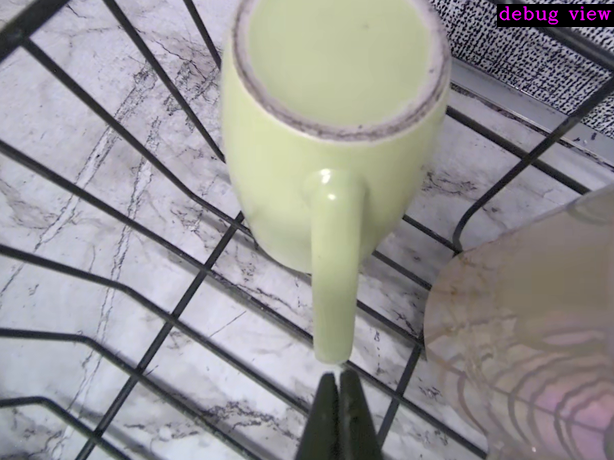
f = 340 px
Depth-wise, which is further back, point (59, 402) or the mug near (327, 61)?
Point (59, 402).

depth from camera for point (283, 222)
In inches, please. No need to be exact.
About 4 inches.

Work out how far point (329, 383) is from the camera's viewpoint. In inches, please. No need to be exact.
About 4 inches.

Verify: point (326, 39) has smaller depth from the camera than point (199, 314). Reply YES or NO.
YES.

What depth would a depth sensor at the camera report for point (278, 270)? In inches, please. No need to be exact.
About 8 inches.

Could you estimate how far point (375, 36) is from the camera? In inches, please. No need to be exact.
About 3 inches.

